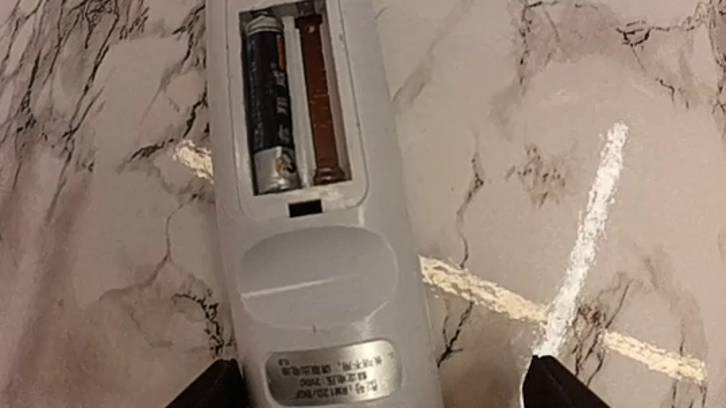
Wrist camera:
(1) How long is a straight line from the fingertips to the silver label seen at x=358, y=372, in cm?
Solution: 1.3 cm
